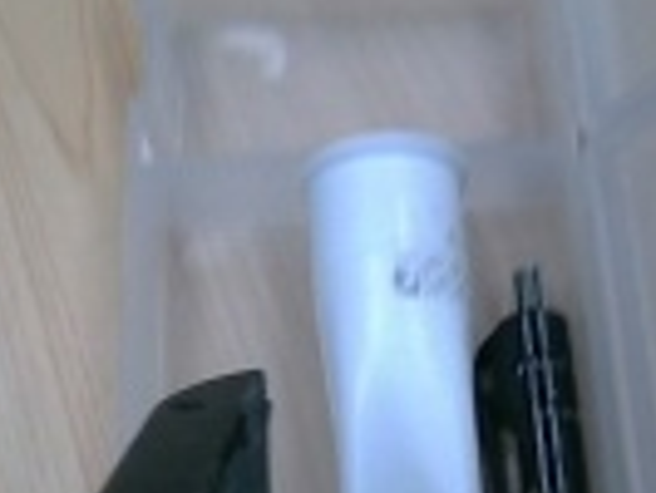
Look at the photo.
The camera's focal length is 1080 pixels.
The depth of the spot at pixel 120,337 exceeds that of the spot at pixel 367,465 by 32 mm.
The estimated depth of the spot at pixel 234,253 from the camera is 186 mm.
The distance from the camera to the spot at pixel 150,36 is 206 mm.
From the viewpoint, the spot at pixel 451,96 is farther than the spot at pixel 416,209 by approximately 36 mm.
The spot at pixel 372,490 appears at a camera distance of 147 mm.
The estimated distance from the spot at pixel 451,96 to the spot at pixel 416,209 is 43 mm.
Measured point to point, the spot at pixel 367,465 and the spot at pixel 120,337 are 53 mm apart.
